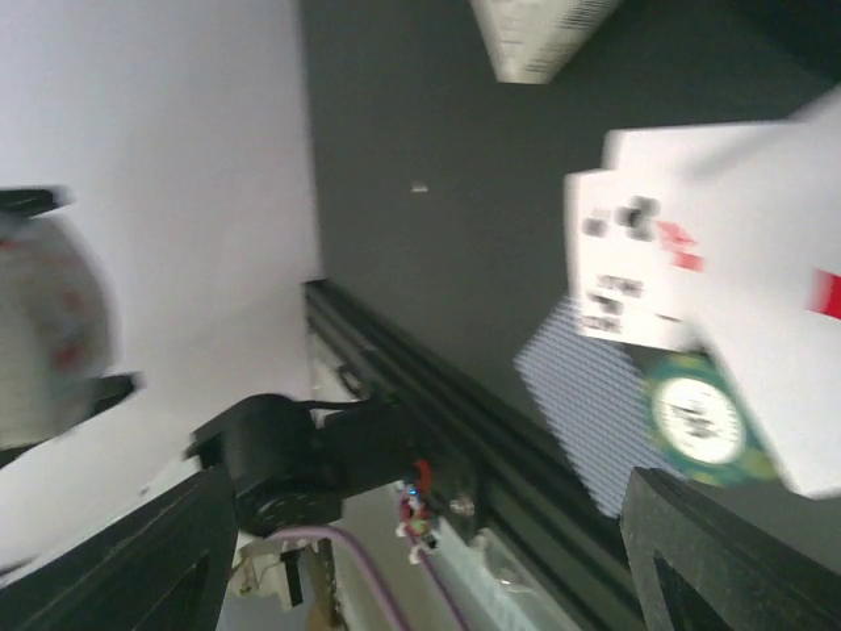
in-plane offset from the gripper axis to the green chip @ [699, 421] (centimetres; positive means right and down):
(8.0, 2.2)
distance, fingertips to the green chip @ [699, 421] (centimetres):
9.8
